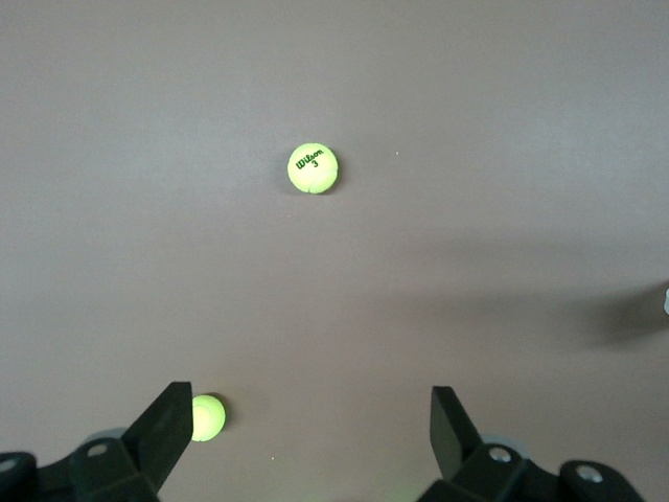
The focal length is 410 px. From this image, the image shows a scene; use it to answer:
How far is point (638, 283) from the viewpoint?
0.602m

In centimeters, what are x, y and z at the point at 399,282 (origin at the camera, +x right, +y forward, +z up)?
(9.4, 61.8, -4.2)

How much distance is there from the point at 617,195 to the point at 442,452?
1.988ft

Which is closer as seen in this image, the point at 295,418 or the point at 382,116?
the point at 382,116

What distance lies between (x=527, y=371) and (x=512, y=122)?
0.378 metres

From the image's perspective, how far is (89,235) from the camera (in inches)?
24.74

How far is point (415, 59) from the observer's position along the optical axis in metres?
0.569

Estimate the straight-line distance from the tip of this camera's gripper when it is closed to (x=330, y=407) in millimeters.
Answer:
522

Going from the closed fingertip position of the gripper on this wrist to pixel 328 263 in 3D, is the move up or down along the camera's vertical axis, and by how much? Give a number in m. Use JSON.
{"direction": "up", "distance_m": 0.051}

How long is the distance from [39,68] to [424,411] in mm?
785

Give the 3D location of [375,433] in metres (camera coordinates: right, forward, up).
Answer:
(0.062, 0.657, -0.289)

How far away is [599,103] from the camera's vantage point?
1.861 feet

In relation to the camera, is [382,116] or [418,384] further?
[418,384]

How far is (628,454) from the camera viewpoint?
0.643 meters

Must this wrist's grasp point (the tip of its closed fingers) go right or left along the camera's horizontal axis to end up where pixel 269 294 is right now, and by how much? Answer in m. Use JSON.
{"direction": "left", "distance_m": 0.096}

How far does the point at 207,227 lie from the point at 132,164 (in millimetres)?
147

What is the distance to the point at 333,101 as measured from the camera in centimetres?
58.3

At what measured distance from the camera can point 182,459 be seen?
68.1 cm

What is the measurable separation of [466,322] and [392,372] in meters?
0.140

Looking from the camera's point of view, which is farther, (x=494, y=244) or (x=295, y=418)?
(x=295, y=418)

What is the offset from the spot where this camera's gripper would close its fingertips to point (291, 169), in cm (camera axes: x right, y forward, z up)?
(-5.3, 38.7, 17.8)

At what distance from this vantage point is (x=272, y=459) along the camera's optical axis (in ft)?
2.205

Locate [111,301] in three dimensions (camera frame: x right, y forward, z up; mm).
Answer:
(-362, 643, -74)

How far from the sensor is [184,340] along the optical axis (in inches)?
25.50

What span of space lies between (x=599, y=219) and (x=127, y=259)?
71.9cm
